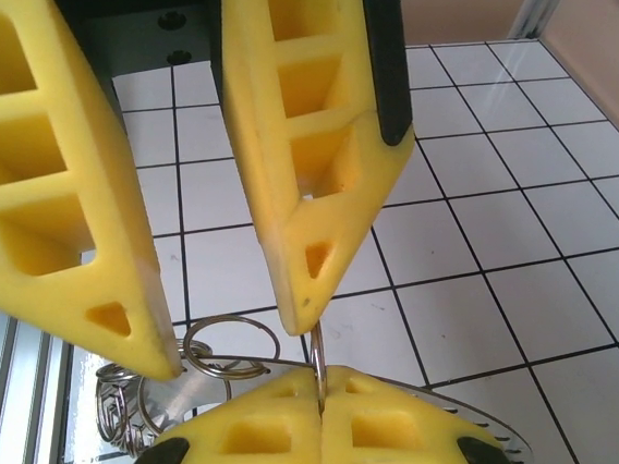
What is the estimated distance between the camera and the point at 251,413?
71 millimetres

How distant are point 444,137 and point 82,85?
0.55 metres

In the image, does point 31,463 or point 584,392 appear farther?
point 584,392

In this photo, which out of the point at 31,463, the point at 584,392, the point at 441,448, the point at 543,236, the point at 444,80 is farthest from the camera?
the point at 444,80

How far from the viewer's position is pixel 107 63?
106 mm

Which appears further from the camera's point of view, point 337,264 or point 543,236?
point 543,236

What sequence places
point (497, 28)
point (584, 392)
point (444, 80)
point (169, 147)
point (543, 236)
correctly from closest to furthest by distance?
point (584, 392) → point (543, 236) → point (169, 147) → point (444, 80) → point (497, 28)

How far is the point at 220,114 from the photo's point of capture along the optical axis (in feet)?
1.82

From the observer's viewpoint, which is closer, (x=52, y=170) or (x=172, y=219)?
(x=52, y=170)

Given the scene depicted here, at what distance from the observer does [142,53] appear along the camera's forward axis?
108 mm

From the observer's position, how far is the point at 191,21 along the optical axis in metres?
0.10

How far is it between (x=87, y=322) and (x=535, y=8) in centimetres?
90.1

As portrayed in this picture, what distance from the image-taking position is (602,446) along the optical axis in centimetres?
36.0

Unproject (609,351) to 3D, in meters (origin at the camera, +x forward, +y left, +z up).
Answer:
(0.410, -0.289, -0.115)

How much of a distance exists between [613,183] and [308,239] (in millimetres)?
612

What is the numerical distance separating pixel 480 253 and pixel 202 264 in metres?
0.29

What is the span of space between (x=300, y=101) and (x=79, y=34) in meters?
0.05

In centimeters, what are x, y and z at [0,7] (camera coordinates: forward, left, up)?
(5.4, 3.9, 2.8)

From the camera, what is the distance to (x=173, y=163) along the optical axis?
0.50 m

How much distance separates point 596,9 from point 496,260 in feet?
1.61

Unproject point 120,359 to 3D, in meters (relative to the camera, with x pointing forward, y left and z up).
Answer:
(0.065, 0.029, -0.019)

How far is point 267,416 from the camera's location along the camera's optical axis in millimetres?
70

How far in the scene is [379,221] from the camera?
478 millimetres
